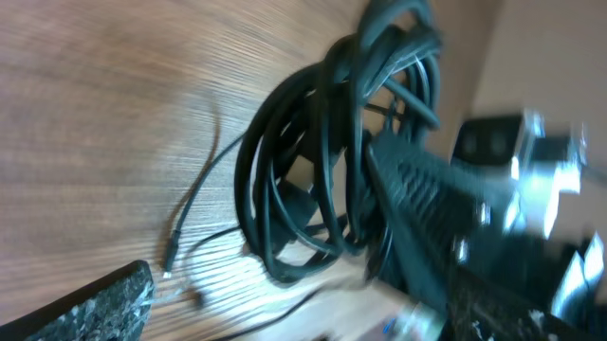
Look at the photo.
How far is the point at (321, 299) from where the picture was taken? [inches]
It's roughly 18.0 in from the lens.
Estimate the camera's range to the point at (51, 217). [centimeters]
The camera is 19.4 cm from the point at (51, 217).
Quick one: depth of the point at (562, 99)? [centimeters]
The depth is 60.1 cm.
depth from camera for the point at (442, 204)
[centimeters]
It's 13.1 cm away.
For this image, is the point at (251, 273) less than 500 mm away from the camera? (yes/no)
yes
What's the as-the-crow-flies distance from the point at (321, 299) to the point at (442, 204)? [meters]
About 0.373 m apart.
